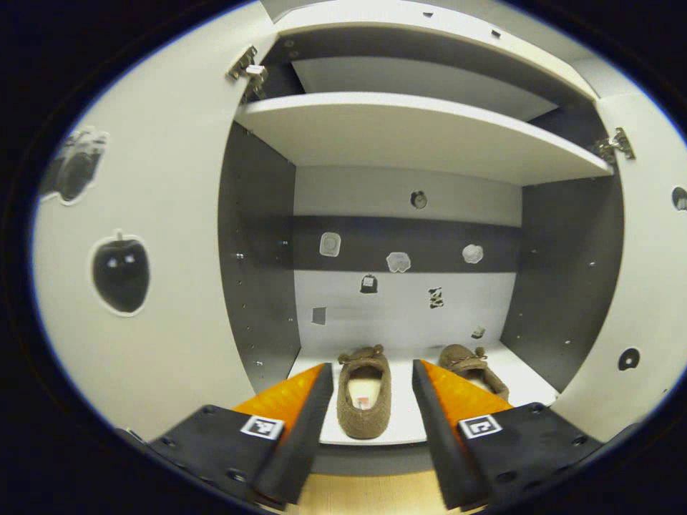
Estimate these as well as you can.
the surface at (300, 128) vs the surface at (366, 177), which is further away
the surface at (366, 177)
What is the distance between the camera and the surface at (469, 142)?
23.3 centimeters
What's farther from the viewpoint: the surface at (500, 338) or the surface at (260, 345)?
the surface at (500, 338)
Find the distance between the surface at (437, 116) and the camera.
18.2 centimeters
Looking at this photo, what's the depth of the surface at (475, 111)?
16.3 centimeters
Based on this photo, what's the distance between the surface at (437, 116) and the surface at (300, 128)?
16.0 centimeters
